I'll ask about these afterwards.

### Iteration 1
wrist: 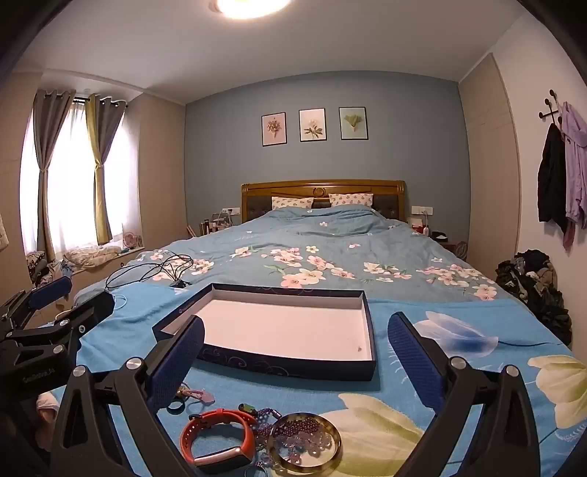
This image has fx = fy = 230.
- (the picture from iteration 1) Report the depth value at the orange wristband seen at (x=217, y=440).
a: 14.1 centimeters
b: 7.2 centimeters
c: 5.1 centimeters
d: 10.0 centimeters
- a

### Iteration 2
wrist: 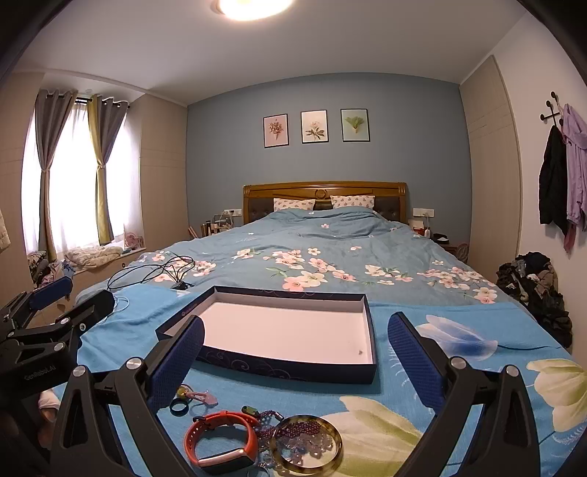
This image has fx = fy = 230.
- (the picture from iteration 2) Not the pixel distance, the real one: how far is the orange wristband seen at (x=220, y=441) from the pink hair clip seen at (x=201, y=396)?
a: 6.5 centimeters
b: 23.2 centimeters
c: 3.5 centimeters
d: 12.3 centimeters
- a
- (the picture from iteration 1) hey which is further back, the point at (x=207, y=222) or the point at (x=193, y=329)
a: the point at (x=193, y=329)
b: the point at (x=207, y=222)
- b
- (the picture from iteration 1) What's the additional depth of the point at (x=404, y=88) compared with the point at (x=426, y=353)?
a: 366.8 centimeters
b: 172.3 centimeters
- b
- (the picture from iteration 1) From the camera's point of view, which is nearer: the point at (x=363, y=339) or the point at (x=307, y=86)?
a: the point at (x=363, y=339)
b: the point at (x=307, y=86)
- a
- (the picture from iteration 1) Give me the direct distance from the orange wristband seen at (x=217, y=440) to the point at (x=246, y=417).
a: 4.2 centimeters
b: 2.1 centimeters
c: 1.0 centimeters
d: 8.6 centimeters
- a
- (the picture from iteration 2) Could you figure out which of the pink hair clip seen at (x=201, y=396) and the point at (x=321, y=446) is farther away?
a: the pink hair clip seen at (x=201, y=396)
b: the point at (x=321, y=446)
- a
